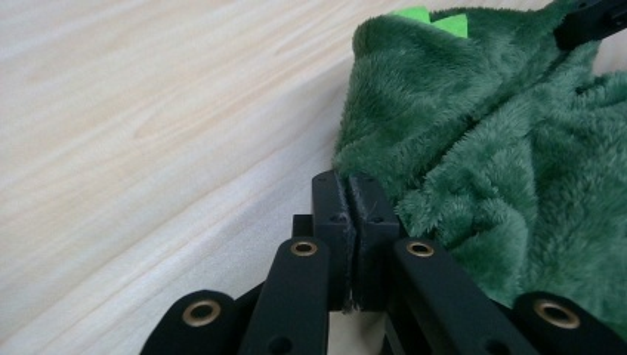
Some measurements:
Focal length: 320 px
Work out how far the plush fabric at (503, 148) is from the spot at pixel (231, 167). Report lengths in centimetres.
12.0 cm
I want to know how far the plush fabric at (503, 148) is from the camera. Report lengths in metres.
0.116 m
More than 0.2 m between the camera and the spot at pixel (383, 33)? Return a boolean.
False
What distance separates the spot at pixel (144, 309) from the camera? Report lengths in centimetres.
12.6 cm
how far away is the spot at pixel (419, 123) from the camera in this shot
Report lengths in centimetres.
11.1 cm
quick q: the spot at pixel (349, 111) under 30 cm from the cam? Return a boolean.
True
